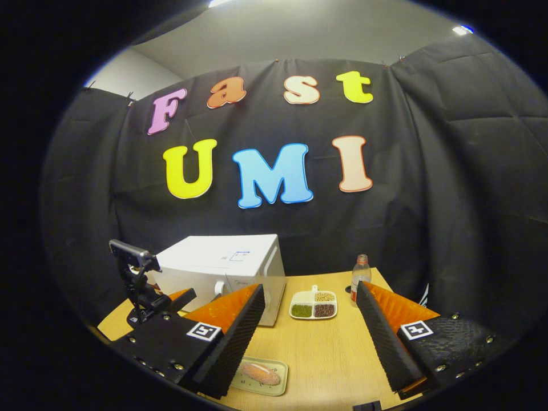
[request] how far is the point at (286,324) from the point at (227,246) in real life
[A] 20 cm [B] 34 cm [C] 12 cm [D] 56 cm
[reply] B
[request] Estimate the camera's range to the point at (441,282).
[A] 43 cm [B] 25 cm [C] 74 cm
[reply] A
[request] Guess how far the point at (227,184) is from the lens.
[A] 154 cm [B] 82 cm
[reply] B
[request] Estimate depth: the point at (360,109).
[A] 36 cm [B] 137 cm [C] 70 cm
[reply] C
